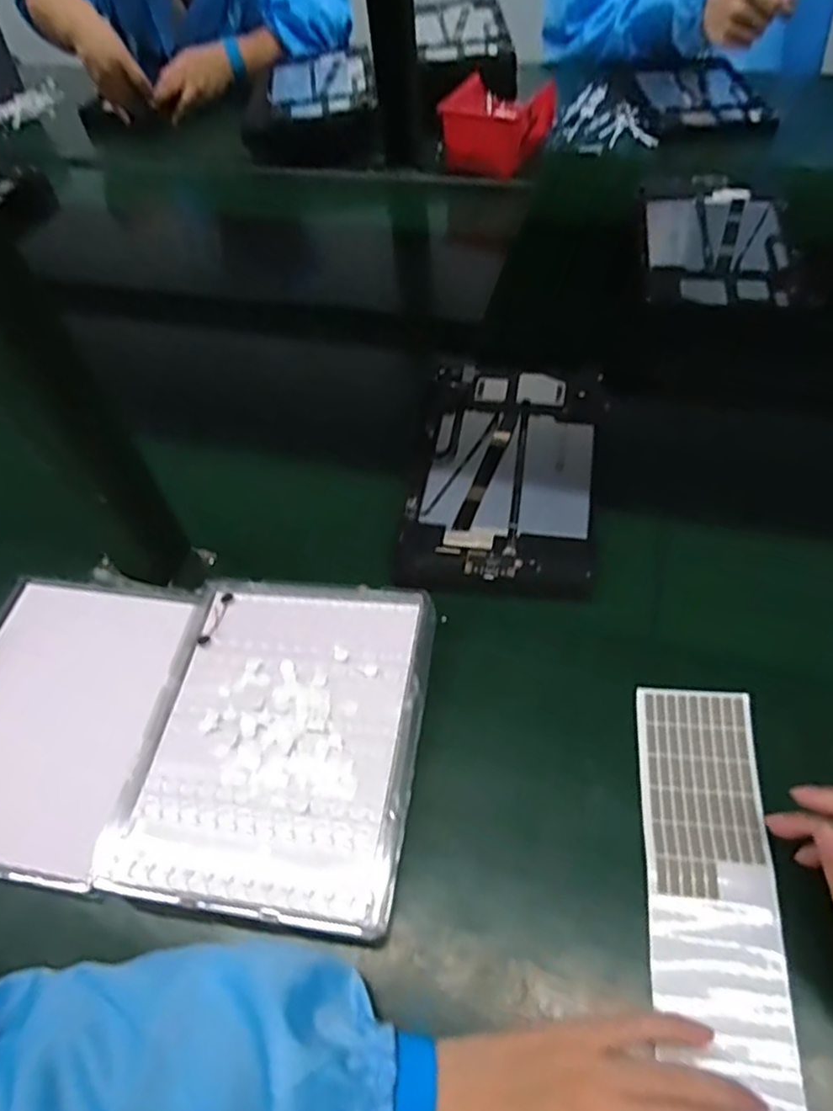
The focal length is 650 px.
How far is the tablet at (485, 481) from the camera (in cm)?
53.6
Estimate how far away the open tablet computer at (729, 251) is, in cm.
66.1
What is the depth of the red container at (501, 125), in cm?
85.3
